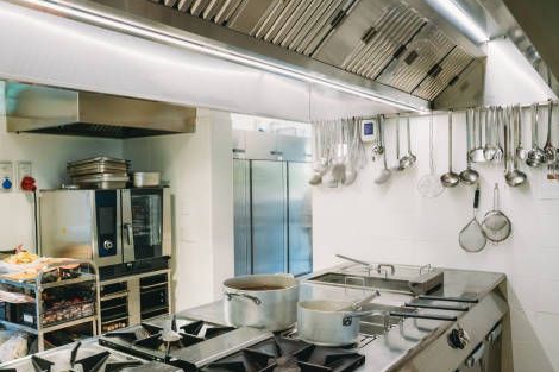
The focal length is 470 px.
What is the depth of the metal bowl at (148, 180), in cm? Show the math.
Opposite edges: (132, 179), (161, 179)
Physical size ~ 24.1 cm
Apparent size = 161 - 132 = 29 px
Distance from the camera = focal length * physical size / apparent size = 470 * 24.1 / 29 = 390.6 cm
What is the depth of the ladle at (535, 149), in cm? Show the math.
Opposite edges: (535, 104), (535, 167)
Physical size ~ 34.0 cm
Apparent size = 167 - 104 = 63 px
Distance from the camera = focal length * physical size / apparent size = 470 * 34.0 / 63 = 253.7 cm
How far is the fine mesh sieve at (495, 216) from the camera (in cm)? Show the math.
Opposite edges: (494, 185), (510, 235)
Physical size ~ 29.6 cm
Apparent size = sqrt((510 - 494)**2 + (235 - 185)**2) = 52 px
Distance from the camera = focal length * physical size / apparent size = 470 * 29.6 / 52 = 267.5 cm
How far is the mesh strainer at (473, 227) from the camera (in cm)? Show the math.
Opposite edges: (476, 186), (484, 248)
Physical size ~ 36.3 cm
Apparent size = sqrt((484 - 476)**2 + (248 - 186)**2) = 63 px
Distance from the camera = focal length * physical size / apparent size = 470 * 36.3 / 63 = 270.8 cm
